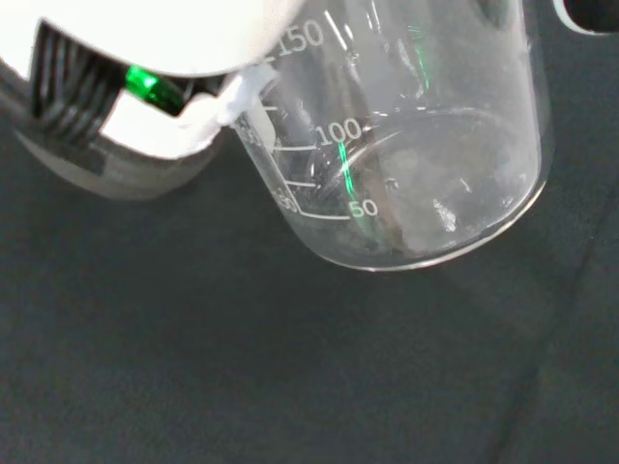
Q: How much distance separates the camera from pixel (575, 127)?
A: I'd estimate 0.336 m.
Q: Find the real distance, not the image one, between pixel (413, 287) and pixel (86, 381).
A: approx 0.154 m
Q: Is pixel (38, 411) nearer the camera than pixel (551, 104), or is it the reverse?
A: Pixel (38, 411).
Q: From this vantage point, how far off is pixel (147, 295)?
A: 0.260 m from the camera.
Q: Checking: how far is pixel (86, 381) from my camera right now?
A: Its depth is about 0.247 m.
